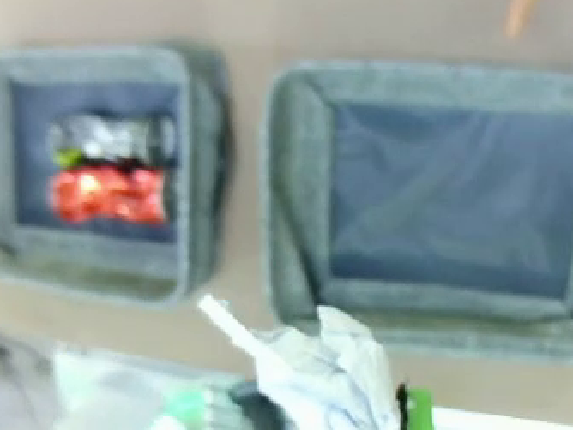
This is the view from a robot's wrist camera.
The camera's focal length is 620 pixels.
**Question:** From where this photo was taken, how far away is the spot at (525, 103)? Report lengths in centimetres.
**Answer:** 47.3

**Question:** From where this photo was taken, how far away is the spot at (239, 228)? Report lengths in centimetres.
**Answer:** 58.4

**Question:** From where this photo was taken, how far away is the spot at (229, 24)? Report lengths in centimetres.
**Answer:** 54.5

